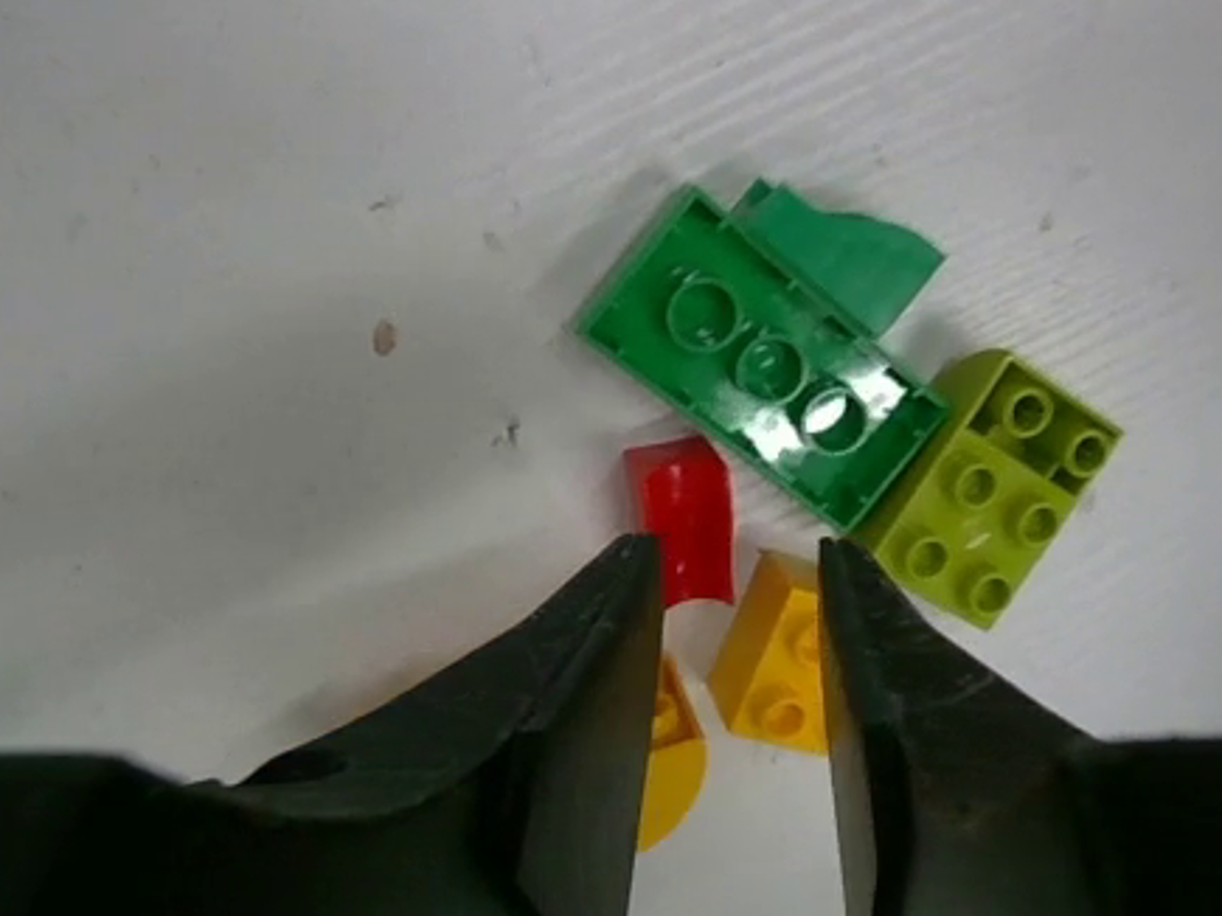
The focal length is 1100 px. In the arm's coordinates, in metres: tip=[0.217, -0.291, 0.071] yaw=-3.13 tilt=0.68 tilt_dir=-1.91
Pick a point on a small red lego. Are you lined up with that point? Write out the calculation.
Small red lego: at (675, 479)
Where the gripper would land if lowered vertically: (672, 469)
Error right in the image ~ 0.001 m
Error up in the image ~ -0.002 m
Image right, in the arm's axes = (cos(yaw), sin(yaw)) = (cos(-3.13), sin(-3.13)) = (-1.000, -0.012)
Image up, in the arm's axes = (-sin(yaw), cos(yaw)) = (0.012, -1.000)
Move = error right * image right + error up * image up = 0.001 * (-1.000, -0.012) + (-0.002) * (0.012, -1.000) = (-0.001, 0.002) m
Target = tip + move = (0.217, -0.291) + (-0.001, 0.002) = (0.216, -0.289) m
Length of the move = sqrt((-0.001)**2 + 0.002**2) = 0.002 m
Lined up (within 0.02 m)? 0.002 < 0.02, so yes
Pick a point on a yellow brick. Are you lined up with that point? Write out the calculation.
Yellow brick: at (771, 661)
Where the gripper would land if lowered vertically: (672, 469)
Error right in the image ~ 0.017 m
Error up in the image ~ -0.037 m
Image right, in the arm's axes = (cos(yaw), sin(yaw)) = (cos(-3.13), sin(-3.13)) = (-1.000, -0.012)
Image up, in the arm's axes = (-sin(yaw), cos(yaw)) = (0.012, -1.000)
Move = error right * image right + error up * image up = 0.017 * (-1.000, -0.012) + (-0.037) * (0.012, -1.000) = (-0.017, 0.037) m
Target = tip + move = (0.217, -0.291) + (-0.017, 0.037) = (0.200, -0.254) m
Length of the move = sqrt((-0.017)**2 + 0.037**2) = 0.041 m
Lined up (within 0.02 m)? 0.041 >= 0.02, so no
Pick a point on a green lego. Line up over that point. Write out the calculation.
Green lego: at (976, 509)
Where the gripper would land if lowered vertically: (672, 469)
Error right in the image ~ 0.054 m
Error up in the image ~ -0.011 m
Image right, in the arm's axes = (cos(yaw), sin(yaw)) = (cos(-3.13), sin(-3.13)) = (-1.000, -0.012)
Image up, in the arm's axes = (-sin(yaw), cos(yaw)) = (0.012, -1.000)
Move = error right * image right + error up * image up = 0.054 * (-1.000, -0.012) + (-0.011) * (0.012, -1.000) = (-0.054, 0.010) m
Target = tip + move = (0.217, -0.291) + (-0.054, 0.010) = (0.163, -0.281) m
Length of the move = sqrt((-0.054)**2 + 0.010**2) = 0.055 m
Lined up already (within 0.02 m)? 0.055 >= 0.02, so no
